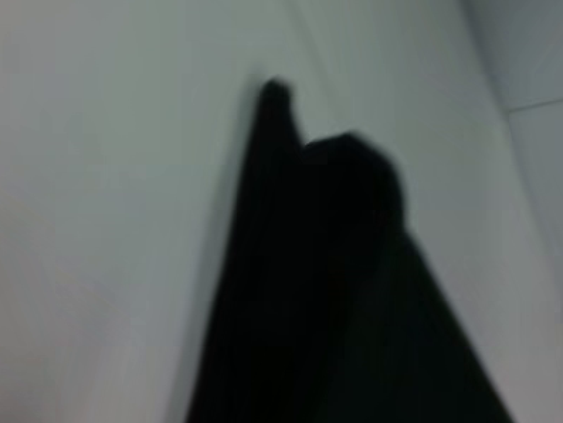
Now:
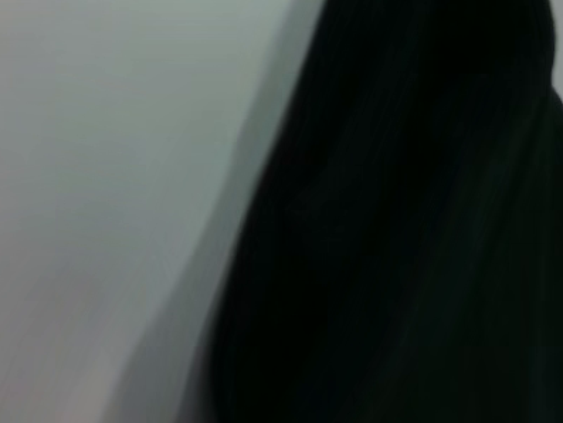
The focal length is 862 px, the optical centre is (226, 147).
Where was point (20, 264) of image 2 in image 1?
[37, 396]
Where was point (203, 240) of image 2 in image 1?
[149, 379]
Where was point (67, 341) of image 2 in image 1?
out of view
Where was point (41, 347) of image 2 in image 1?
out of view
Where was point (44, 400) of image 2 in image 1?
out of view
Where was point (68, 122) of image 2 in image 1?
[61, 291]
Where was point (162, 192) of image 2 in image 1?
[120, 342]
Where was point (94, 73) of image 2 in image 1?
[74, 255]
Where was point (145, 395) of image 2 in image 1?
out of view
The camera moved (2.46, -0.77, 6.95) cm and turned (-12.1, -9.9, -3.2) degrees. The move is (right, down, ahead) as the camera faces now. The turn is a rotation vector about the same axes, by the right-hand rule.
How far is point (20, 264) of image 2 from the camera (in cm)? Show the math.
In image 1: (37, 396)
Lens distortion: small
Corrected for the turn = (37, 396) rotated by (12.1, 9.9, 3.2) degrees = (185, 198)
Shift in x = 185 − 20 = 165 px
Pixels from centre = 185 − 226 = -41 px
Depth = (focal length × move right − pixels from centre × move ahead) / shift = (862 × 2.46 − (-41) × 6.95) / 165 = (2120.52 − (-284.95)) / 165 = 2405.47 / 165 = 14.6 cm
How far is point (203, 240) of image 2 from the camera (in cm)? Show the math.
In image 1: (149, 379)
Lens distortion: small
Corrected for the turn = (149, 379) rotated by (12.1, 9.9, 3.2) degrees = (291, 191)
Shift in x = 291 − 203 = 88 px
Pixels from centre = 291 − 226 = 65 px
Depth = (focal length × move right − pixels from centre × move ahead) / shift = (862 × 2.46 − 65 × 6.95) / 88 = (2120.52 − 451.75) / 88 = 1668.77 / 88 = 19.0 cm
